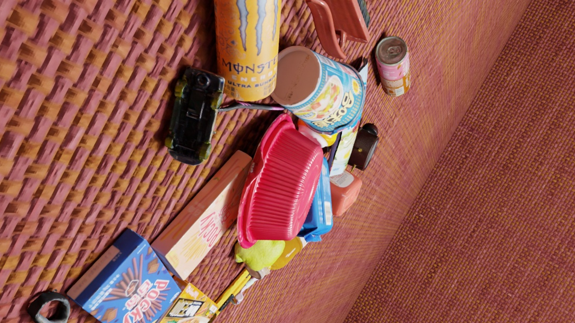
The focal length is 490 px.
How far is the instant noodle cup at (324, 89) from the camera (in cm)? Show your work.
Endpoints: (277, 71), (364, 107)
Real span ≈ 11.5 cm
Span in pixels = √((364 - 277)² + (107 - 71)²) = 94 px
Distance from the camera = focal length · real span / span in pixels = 490 · 11.5 / 94 = 59.9 cm
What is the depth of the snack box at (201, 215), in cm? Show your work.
Endpoints: (251, 159), (161, 258)
Real span ≈ 16.5 cm
Span in pixels = √((251 - 161)² + (258 - 159)²) = 134 px
Distance from the camera = focal length · real span / span in pixels = 490 · 16.5 / 134 = 60.3 cm
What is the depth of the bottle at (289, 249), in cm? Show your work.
Endpoints: (247, 269), (332, 210)
Real span ≈ 17.9 cm
Span in pixels = √((332 - 247)² + (269 - 210)²) = 103 px
Distance from the camera = focal length · real span / span in pixels = 490 · 17.9 / 103 = 85.2 cm
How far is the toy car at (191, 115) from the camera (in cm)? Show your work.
Endpoints: (203, 70), (182, 162)
Real span ≈ 8.9 cm
Span in pixels = √((203 - 182)² + (162 - 70)²) = 94 px
Distance from the camera = focal length · real span / span in pixels = 490 · 8.9 / 94 = 46.4 cm
